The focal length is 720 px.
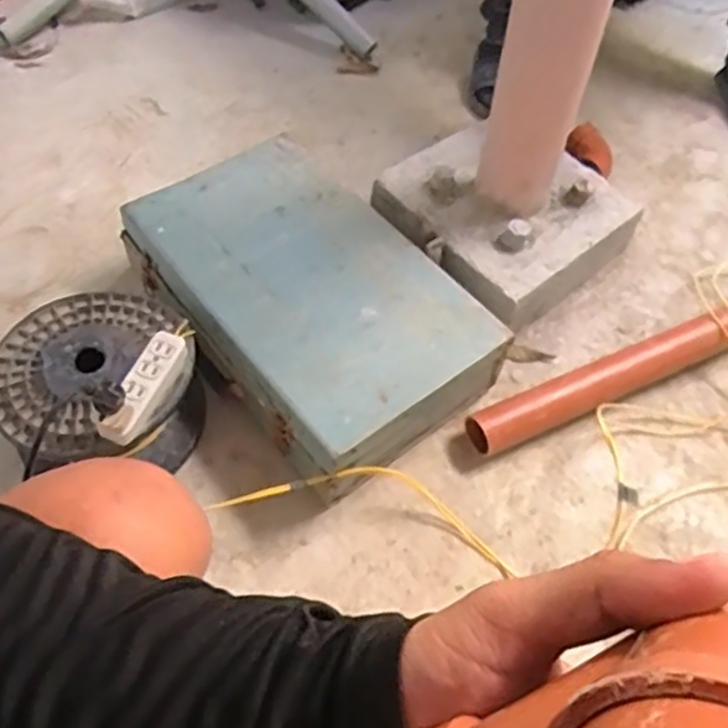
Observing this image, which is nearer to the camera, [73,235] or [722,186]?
[73,235]

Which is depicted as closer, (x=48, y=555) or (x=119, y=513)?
(x=48, y=555)

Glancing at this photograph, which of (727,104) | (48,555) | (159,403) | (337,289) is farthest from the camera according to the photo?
(727,104)

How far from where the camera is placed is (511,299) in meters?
1.022

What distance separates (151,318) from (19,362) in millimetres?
166

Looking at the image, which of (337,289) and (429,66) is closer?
(337,289)

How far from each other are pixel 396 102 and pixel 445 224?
40.7cm

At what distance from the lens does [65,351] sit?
0.842m

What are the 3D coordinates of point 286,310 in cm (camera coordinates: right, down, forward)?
(-10.2, -7.2, 94.2)

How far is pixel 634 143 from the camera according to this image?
1.352m

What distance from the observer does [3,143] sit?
1.199m

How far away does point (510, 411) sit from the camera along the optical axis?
97.5 centimetres

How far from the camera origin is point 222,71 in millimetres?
1442

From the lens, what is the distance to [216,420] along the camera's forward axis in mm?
955

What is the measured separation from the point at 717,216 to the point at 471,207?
47.9 centimetres

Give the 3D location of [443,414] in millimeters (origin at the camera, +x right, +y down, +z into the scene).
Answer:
(105, 64, 984)

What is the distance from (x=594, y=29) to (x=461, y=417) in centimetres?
51.2

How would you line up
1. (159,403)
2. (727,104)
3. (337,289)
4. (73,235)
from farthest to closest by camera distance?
(727,104), (73,235), (337,289), (159,403)

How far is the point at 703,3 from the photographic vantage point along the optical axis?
162.1 centimetres

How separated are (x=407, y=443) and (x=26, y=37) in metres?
1.129

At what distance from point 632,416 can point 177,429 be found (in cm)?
61.0

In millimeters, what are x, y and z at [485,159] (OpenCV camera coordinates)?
(175, -297, 1039)

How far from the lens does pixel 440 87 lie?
4.493 feet
